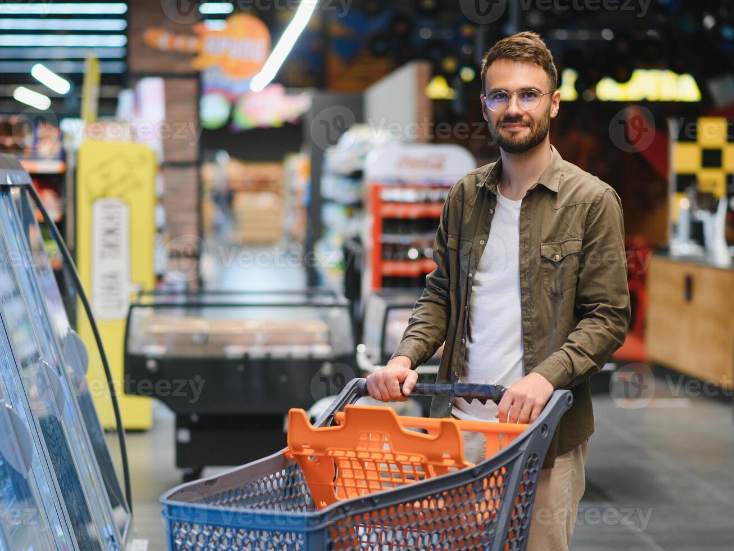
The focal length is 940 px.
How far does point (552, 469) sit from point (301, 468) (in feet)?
1.81

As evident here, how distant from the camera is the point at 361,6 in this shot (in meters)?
13.2

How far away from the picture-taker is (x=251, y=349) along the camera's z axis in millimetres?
4777

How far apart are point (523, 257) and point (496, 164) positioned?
241mm

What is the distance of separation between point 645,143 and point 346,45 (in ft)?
17.9

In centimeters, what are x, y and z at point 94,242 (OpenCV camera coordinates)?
(-186, -23, 643)

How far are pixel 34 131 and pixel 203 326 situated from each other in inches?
124

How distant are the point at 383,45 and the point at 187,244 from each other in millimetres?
7261

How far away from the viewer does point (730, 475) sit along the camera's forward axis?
211 inches

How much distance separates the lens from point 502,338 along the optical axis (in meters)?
2.08

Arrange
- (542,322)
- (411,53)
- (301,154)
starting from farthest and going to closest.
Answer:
1. (301,154)
2. (411,53)
3. (542,322)

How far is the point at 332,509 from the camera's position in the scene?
147 centimetres

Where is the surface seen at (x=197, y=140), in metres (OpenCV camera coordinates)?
(-1.67, -1.33, 9.32)

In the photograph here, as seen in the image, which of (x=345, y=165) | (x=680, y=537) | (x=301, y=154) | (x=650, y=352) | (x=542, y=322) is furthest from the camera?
(x=301, y=154)

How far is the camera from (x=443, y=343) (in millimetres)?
2483

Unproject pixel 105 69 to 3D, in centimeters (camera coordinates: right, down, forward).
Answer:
(-419, -330, 1516)

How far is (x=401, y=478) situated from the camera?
5.92 ft

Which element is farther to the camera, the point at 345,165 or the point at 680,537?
the point at 345,165

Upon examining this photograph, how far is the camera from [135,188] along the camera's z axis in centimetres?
653

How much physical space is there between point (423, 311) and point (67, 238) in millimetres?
5512

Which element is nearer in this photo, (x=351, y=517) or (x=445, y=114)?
(x=351, y=517)

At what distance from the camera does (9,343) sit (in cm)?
215

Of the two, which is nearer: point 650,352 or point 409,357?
point 409,357
